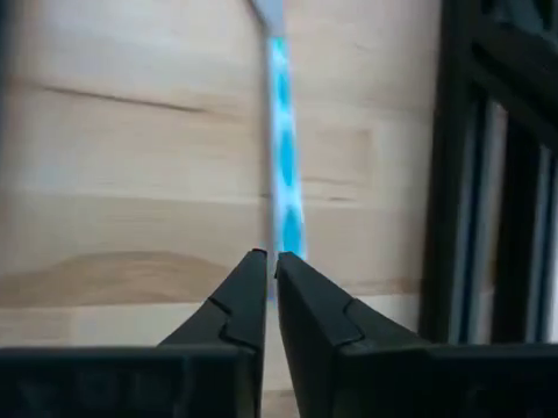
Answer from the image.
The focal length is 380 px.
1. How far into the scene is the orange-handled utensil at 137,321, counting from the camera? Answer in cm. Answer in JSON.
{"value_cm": null}
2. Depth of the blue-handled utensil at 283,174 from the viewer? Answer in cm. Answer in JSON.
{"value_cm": 17.9}
